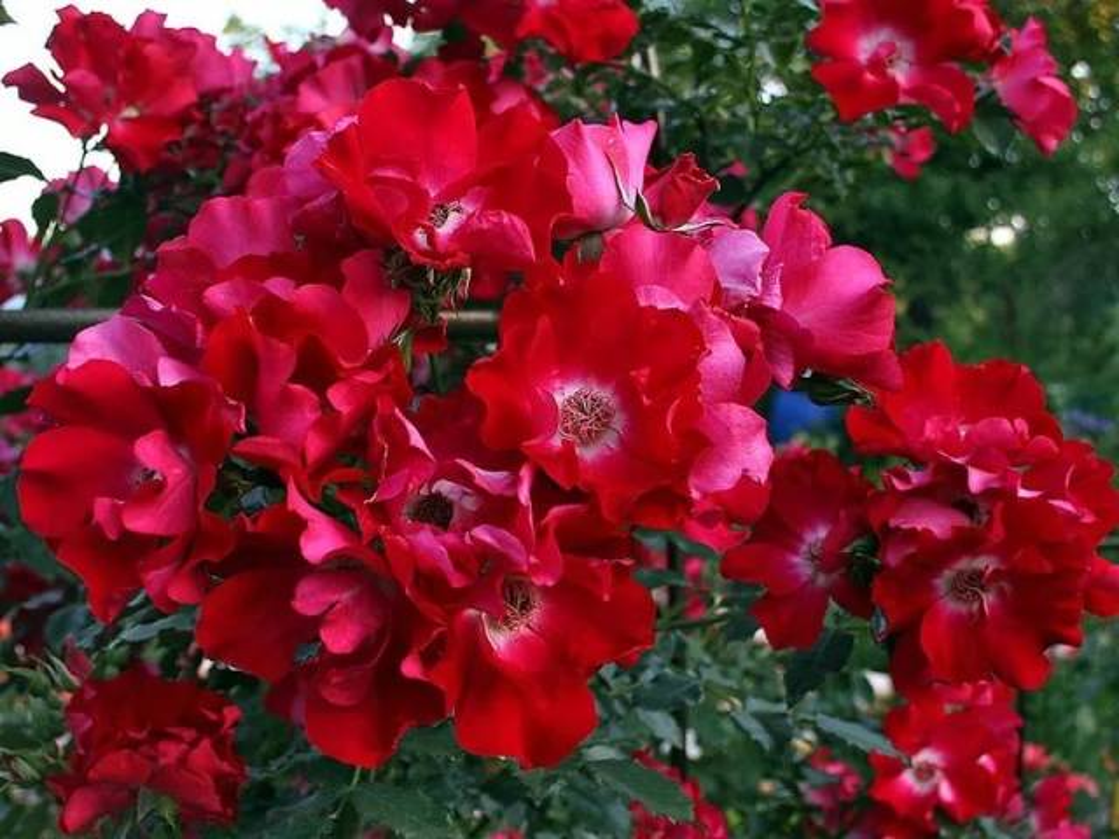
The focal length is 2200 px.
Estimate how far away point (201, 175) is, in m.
0.907
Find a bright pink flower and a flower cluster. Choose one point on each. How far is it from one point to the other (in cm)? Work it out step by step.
Bright pink flower: pixel (612, 401), depth ≈ 59.1 cm
Flower cluster: pixel (460, 479), depth ≈ 58.2 cm
Offset in the image plane ≈ 4.6 cm
Depth offset = 59.1 - 58.2 = 0.9 cm
Straight-line distance = sqrt(offset in the image plane^2 + depth offset^2) = sqrt(4.6^2 + 0.9^2) = 4.7 cm
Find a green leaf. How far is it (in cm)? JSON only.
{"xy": [646, 787], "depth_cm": 76.2}
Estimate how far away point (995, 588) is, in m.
0.691
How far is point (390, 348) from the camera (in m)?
0.599
